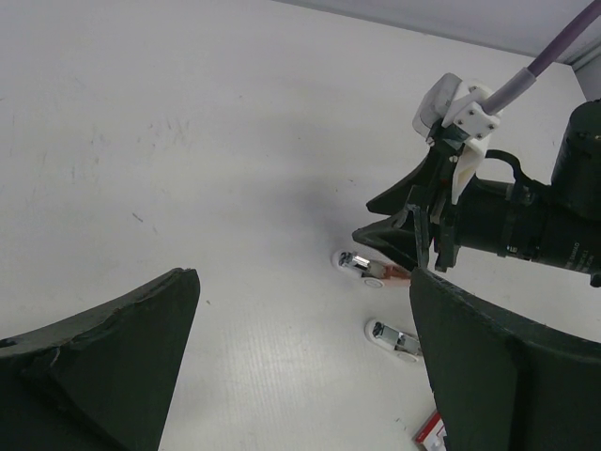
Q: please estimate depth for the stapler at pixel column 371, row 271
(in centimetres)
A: 42.6 centimetres
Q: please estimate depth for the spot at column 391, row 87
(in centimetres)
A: 56.3 centimetres
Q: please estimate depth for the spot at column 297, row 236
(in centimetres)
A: 42.7 centimetres
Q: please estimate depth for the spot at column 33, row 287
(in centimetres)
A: 32.1 centimetres
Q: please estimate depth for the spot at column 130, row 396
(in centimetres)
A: 9.5 centimetres
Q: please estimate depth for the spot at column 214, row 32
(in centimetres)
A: 47.9 centimetres
